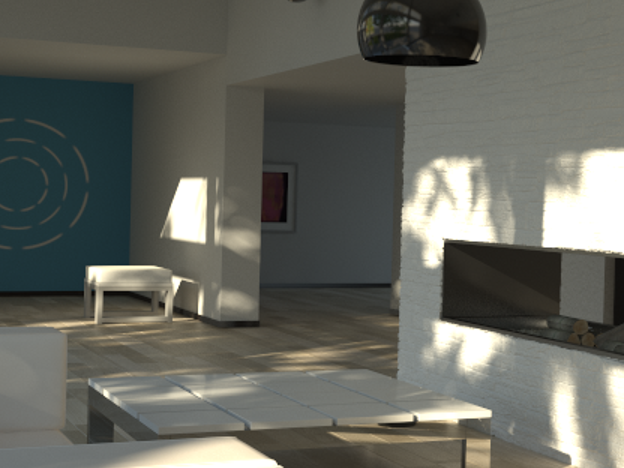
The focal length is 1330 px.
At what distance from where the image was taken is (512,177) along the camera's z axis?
232 inches

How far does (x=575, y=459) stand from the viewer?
5344mm

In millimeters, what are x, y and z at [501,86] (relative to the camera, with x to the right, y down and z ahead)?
(863, -674, 6006)

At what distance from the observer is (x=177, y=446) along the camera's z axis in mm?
2219

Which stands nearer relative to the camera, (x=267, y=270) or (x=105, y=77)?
(x=105, y=77)

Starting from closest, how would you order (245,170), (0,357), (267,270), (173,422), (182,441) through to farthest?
(182,441)
(0,357)
(173,422)
(245,170)
(267,270)

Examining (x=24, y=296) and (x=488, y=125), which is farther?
(x=24, y=296)

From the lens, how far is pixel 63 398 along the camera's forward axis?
3.98 m

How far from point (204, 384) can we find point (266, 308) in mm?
7454

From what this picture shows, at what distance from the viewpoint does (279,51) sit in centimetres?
955

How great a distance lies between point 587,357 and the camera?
5265mm

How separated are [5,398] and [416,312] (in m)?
3.24

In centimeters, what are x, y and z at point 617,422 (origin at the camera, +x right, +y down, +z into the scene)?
(118, 73, 505)

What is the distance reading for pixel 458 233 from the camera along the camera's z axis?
6.41 meters

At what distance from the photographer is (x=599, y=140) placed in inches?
205

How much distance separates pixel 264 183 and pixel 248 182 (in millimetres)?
4784

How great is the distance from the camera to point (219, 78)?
1100cm

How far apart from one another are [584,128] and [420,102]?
1.64 meters

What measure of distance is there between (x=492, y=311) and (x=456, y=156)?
83 cm

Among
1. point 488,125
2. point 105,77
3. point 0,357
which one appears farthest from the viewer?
point 105,77

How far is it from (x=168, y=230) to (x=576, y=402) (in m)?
7.63

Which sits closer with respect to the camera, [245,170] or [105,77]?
[245,170]

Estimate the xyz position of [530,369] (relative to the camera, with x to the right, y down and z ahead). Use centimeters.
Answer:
(94, 59, 570)
